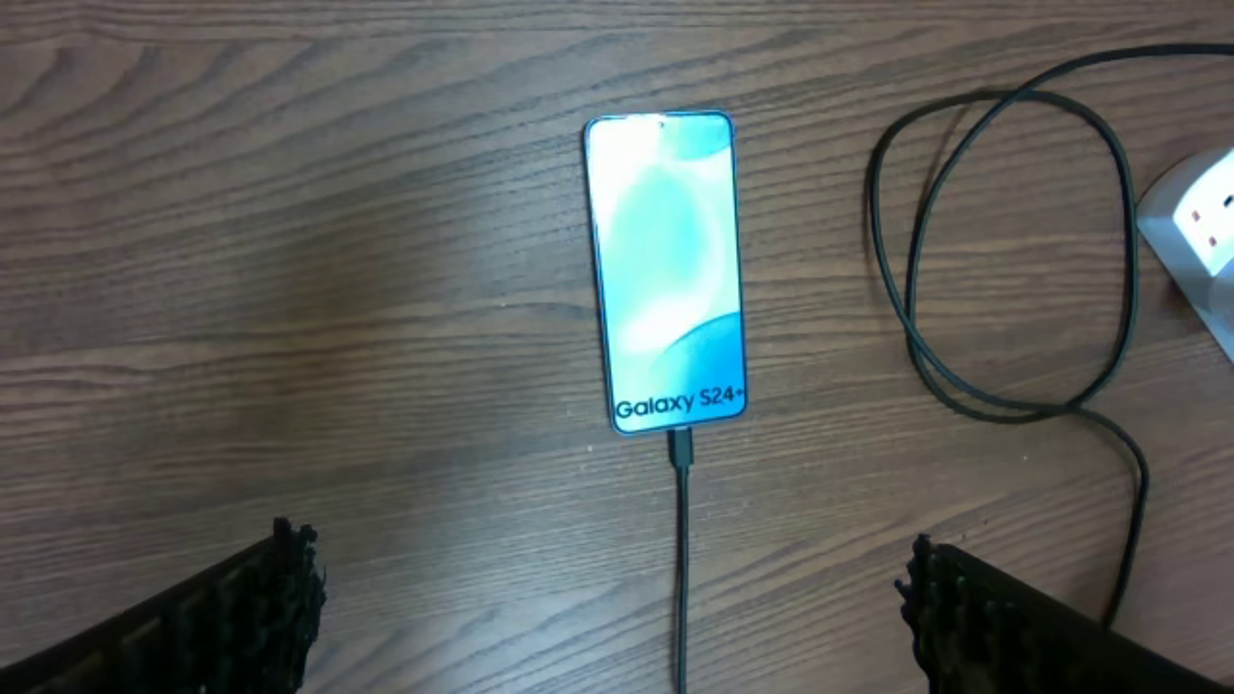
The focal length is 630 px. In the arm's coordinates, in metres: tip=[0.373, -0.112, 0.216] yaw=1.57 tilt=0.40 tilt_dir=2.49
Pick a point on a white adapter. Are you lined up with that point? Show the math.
White adapter: pixel (1184, 218)
Where the gripper would land: (504, 353)
Error right in the picture ≈ 0.396 m
Error up in the picture ≈ 0.073 m
Picture right, in the arm's axes = (cos(yaw), sin(yaw)) = (cos(1.57), sin(1.57)) = (0.001, 1.000)
Picture up, in the arm's axes = (-sin(yaw), cos(yaw)) = (-1.000, 0.001)
Move = error right × picture right + error up × picture up = 0.396 × (0.001, 1.000) + 0.073 × (-1.000, 0.001) = (-0.073, 0.396) m
Goal = tip + move = (0.373, -0.112) + (-0.073, 0.396) = (0.300, 0.284) m
Distance to move = √((-0.073)² + 0.396²) = 0.403 m
Lined up (within 0.02 m)? 0.403 ≥ 0.02, so no
